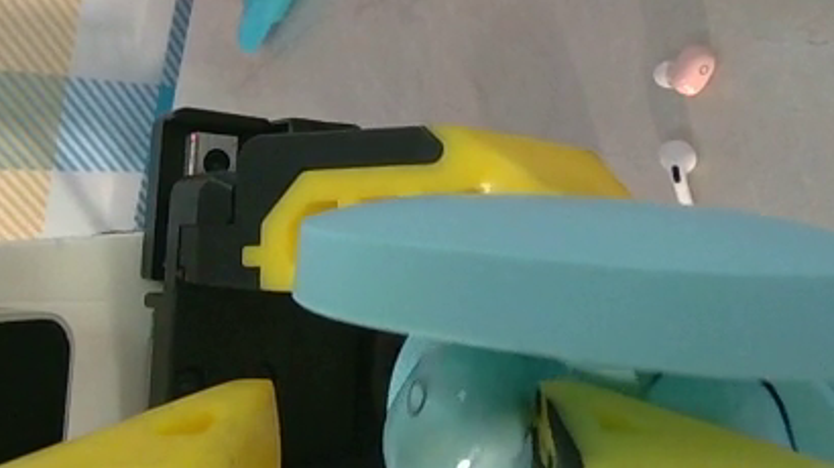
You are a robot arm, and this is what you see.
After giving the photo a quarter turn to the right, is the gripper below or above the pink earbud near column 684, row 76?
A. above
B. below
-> A. above
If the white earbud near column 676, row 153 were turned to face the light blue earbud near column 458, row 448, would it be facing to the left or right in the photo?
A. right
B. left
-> B. left
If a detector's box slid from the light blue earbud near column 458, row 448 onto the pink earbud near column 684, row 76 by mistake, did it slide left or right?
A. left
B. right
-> B. right
